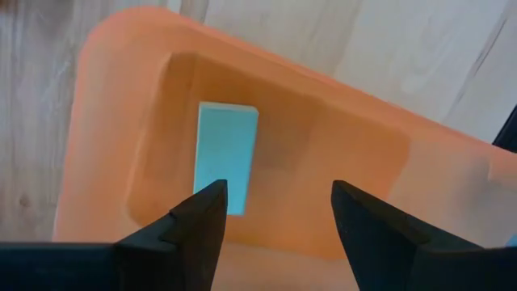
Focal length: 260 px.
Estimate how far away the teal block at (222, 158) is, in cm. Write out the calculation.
Real size ≈ 3.0 cm
Opposite edges: (195, 156), (252, 161)
Apparent size = √((252 − 195)² + (161 − 156)²) = 57 px
Depth = focal length × real size / apparent size = 260 × 3.0 / 57 = 13.7 cm
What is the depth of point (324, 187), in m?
0.177
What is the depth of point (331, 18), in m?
0.140
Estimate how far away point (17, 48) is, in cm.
11.9
